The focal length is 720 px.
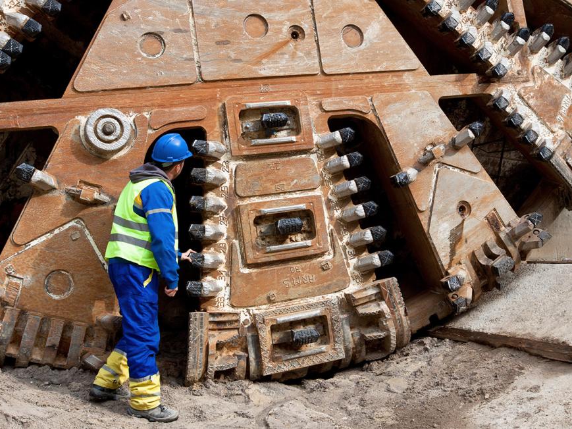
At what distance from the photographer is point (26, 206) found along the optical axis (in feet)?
13.8

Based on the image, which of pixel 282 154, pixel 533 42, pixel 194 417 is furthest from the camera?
pixel 533 42

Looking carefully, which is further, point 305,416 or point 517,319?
point 517,319

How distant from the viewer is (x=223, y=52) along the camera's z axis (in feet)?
15.2

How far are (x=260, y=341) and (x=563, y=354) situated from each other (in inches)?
67.7

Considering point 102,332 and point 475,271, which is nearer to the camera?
point 102,332

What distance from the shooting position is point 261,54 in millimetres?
4724

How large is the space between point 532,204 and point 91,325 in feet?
12.2

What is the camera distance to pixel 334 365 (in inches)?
183

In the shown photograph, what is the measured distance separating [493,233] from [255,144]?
186cm

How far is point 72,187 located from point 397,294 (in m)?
2.12

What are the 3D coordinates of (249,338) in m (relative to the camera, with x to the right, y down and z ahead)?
(-0.22, 0.74, 4.34)

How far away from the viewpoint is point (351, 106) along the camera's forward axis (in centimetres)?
487

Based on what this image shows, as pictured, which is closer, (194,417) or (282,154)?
(194,417)

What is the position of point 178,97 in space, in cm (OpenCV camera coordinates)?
(-68, -74, 454)

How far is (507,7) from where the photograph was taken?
5.54 m

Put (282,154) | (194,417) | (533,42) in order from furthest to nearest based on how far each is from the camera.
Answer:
(533,42) > (282,154) > (194,417)

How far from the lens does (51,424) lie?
11.2 ft

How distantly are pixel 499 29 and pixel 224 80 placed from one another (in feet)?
7.12

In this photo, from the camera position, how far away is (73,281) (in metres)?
4.21

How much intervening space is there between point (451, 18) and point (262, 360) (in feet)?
9.00

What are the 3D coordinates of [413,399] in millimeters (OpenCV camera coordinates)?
(729, 1061, 4188)

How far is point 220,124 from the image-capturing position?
15.0ft
